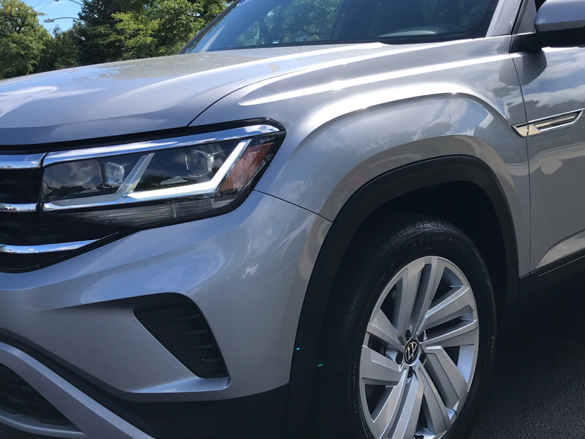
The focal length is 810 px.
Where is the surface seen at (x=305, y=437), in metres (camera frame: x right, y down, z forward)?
(0.04, 0.61, 2.26)

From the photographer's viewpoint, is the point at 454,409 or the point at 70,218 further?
the point at 454,409

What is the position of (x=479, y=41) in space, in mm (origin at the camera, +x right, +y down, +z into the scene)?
(644, -614, 2781)

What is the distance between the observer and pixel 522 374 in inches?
139

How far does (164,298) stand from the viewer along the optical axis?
195cm

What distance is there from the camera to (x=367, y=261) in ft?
7.38

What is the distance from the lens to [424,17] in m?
3.09

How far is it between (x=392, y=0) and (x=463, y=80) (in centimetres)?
81

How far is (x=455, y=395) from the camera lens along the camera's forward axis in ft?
8.54

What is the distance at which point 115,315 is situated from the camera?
77.8 inches

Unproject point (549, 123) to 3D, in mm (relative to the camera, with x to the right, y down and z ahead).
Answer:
(908, -340, 2839)

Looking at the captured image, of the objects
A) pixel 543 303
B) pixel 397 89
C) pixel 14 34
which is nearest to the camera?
pixel 397 89

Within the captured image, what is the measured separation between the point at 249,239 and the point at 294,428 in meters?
0.56

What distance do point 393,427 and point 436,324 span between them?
13.6 inches

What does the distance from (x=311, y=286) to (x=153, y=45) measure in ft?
65.0

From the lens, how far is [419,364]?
2473 mm

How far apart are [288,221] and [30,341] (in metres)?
0.71

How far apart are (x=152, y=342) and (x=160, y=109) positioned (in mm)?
587

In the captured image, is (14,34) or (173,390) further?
(14,34)

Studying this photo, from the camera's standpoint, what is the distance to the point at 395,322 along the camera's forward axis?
2.38 m

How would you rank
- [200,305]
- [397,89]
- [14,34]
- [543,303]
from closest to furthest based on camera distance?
[200,305], [397,89], [543,303], [14,34]

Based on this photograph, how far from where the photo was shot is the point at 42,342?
2034mm

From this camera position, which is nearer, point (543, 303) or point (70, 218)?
point (70, 218)
